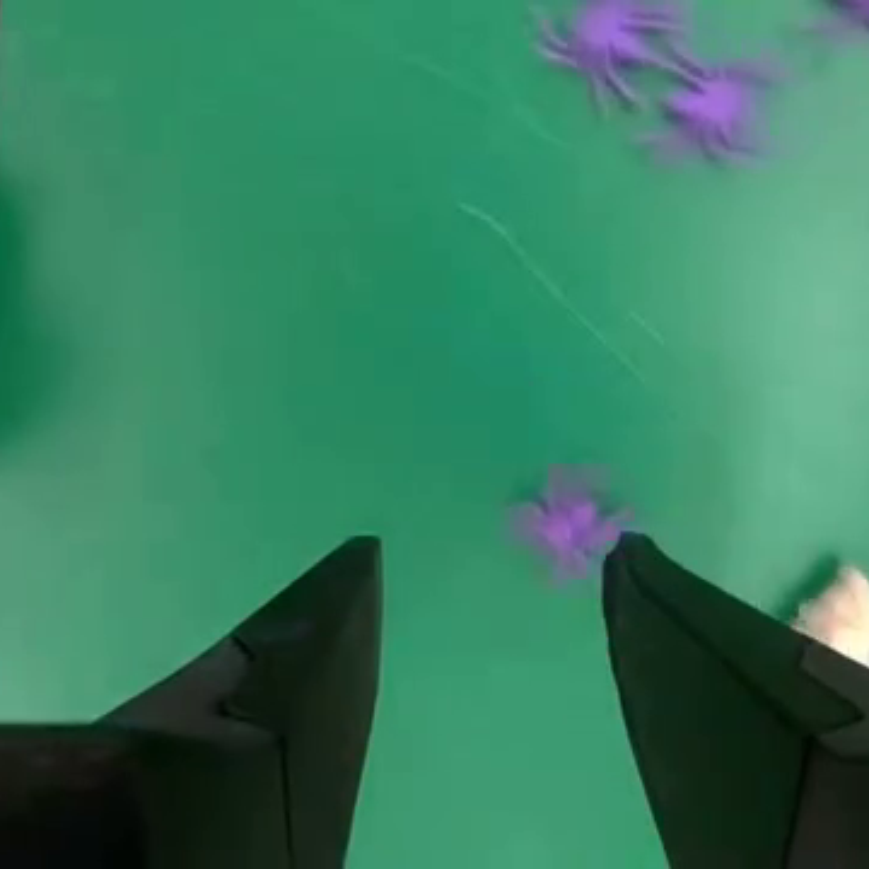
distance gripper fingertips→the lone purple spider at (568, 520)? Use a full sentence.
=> The distance separating the lone purple spider at (568, 520) from the fingertips is 94 mm.
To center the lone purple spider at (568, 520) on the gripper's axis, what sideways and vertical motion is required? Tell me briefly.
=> Shift 28 mm to the right and 34 mm down.
